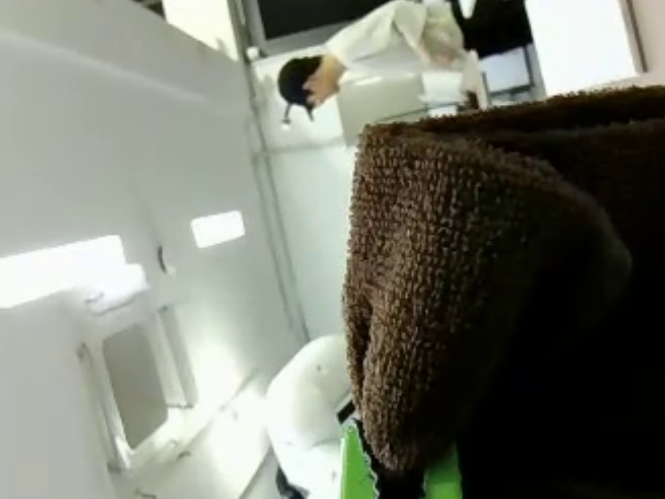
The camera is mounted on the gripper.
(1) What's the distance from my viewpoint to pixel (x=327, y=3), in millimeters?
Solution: 5675 millimeters
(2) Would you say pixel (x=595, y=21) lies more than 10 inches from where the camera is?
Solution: Yes
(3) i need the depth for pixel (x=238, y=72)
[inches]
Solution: 228.0 inches
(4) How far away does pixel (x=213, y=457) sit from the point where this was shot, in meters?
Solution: 3.944 meters
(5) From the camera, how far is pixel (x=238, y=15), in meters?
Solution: 5.723 meters
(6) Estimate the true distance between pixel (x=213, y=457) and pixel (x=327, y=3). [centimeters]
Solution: 360.0 centimeters
